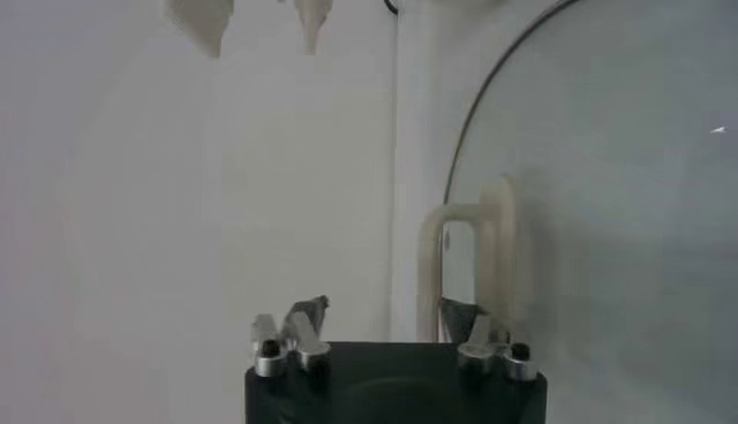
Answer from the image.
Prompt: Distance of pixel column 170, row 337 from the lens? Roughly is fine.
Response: approximately 21 in

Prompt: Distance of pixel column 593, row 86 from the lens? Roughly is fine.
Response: approximately 7 in

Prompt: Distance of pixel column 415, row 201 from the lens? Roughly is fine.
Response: approximately 18 in

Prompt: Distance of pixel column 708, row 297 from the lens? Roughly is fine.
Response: approximately 5 in

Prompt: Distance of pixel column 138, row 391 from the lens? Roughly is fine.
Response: approximately 21 in

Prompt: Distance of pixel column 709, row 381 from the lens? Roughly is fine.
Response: approximately 5 in

